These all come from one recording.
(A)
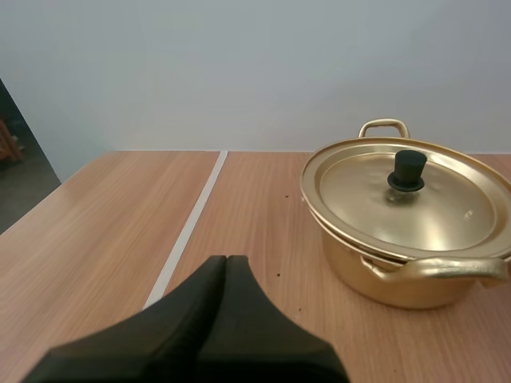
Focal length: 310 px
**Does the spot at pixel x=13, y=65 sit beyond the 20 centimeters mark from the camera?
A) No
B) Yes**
B

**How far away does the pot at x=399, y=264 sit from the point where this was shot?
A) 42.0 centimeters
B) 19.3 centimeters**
B

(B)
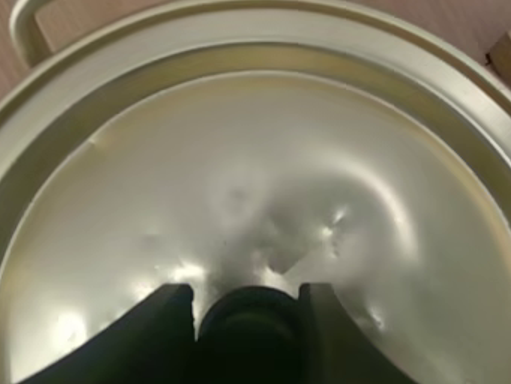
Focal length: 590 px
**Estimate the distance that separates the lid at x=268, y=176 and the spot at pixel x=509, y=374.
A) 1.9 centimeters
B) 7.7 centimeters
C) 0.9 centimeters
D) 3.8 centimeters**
B

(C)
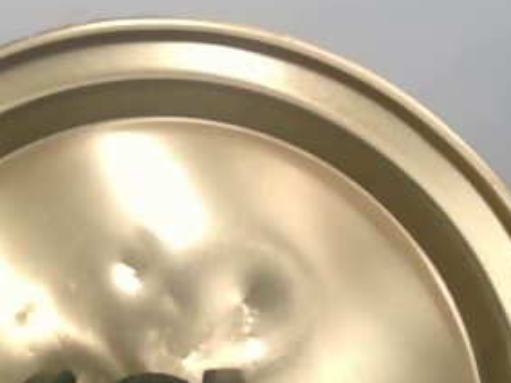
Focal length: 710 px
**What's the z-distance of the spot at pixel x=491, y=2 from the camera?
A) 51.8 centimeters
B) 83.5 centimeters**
A

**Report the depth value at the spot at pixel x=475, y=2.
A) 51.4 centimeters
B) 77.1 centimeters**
A

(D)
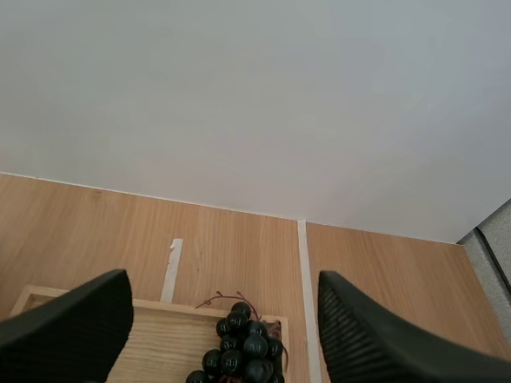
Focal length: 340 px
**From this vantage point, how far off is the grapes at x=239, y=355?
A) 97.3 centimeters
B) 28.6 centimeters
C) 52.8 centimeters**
B

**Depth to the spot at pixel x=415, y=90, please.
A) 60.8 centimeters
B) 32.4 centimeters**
B

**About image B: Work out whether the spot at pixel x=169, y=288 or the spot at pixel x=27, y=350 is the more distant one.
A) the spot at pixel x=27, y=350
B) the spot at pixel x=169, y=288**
A

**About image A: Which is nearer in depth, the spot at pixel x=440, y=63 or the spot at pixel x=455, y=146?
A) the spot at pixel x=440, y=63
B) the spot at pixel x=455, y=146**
A

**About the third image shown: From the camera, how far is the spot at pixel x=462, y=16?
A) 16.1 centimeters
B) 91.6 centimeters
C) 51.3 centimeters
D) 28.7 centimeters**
C

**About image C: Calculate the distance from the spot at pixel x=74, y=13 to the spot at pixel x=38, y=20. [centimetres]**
2.3 centimeters

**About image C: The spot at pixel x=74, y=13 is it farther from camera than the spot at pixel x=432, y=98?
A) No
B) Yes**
A

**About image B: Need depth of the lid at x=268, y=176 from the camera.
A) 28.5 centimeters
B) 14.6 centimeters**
B

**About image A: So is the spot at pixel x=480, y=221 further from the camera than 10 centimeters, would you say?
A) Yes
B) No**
A

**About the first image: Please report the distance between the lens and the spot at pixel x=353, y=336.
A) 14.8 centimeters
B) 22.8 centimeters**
B

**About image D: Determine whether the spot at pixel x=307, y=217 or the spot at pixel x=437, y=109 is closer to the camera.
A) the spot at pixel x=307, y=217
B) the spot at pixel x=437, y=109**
B

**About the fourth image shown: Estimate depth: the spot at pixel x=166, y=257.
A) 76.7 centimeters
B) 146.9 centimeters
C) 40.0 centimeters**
C

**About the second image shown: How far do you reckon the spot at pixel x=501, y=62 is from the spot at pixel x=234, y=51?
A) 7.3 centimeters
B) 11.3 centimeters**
B

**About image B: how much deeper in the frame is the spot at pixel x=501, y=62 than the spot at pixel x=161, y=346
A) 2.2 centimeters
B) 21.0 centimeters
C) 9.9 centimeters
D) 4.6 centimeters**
C

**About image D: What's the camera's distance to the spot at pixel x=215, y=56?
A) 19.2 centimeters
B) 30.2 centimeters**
B

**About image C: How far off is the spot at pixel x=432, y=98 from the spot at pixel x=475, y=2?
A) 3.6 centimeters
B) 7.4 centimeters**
B

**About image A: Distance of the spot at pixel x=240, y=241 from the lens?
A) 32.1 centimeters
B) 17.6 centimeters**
A

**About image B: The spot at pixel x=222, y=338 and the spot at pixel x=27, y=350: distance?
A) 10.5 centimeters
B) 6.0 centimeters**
B

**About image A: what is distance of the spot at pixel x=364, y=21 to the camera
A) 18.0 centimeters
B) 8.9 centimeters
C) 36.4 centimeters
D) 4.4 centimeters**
C

